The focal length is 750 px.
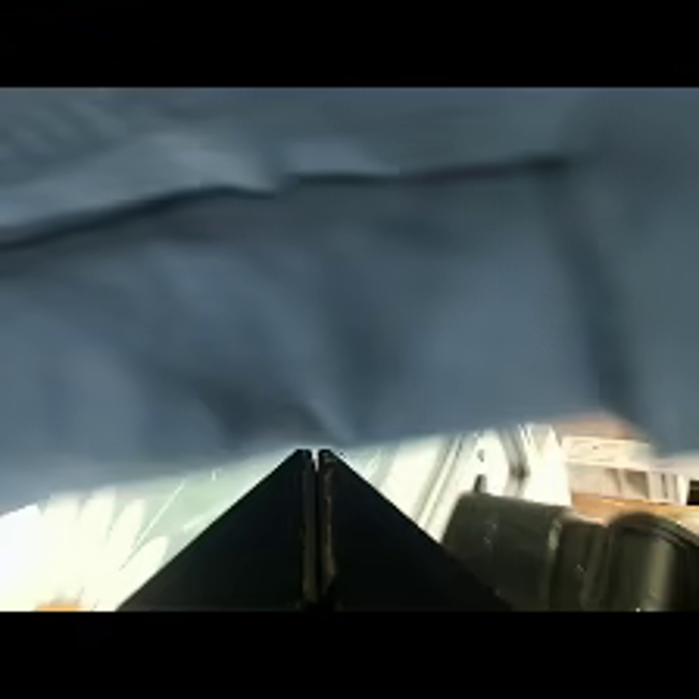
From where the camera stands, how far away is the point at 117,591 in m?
0.27

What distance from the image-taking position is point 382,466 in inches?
17.43

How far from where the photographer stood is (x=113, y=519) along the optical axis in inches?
10.61

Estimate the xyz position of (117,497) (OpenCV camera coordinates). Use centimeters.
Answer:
(-7.5, 4.9, 27.0)

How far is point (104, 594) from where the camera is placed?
266 millimetres

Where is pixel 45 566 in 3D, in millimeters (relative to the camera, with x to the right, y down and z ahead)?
(-92, 67, 245)

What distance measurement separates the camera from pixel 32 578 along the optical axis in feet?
0.79

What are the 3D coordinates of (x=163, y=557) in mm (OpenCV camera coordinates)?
(-63, 76, 291)

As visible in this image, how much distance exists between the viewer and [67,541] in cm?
25.2

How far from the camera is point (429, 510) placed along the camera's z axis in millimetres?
494

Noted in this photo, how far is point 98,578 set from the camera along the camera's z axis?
0.865 feet

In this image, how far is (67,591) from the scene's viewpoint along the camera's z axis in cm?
25.2

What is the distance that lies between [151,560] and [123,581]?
0.048ft
